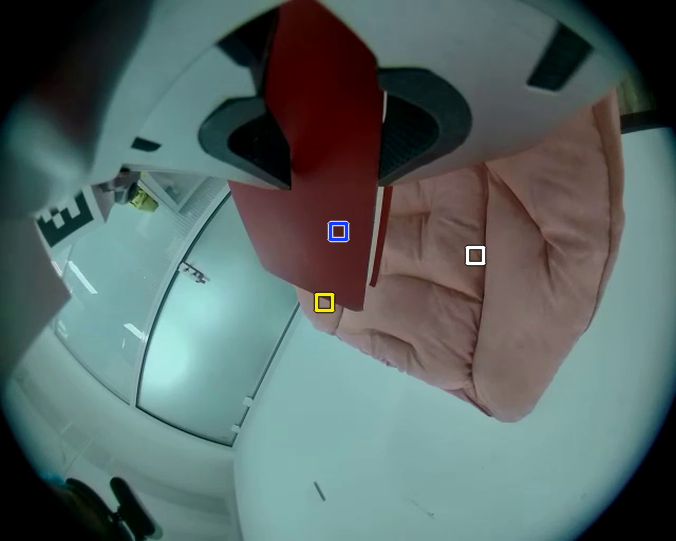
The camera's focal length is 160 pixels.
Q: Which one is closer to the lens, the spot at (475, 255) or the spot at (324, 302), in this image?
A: the spot at (475, 255)
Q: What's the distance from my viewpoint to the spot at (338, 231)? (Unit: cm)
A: 10.7 centimeters
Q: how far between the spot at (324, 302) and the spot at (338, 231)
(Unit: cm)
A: 39.7 centimeters
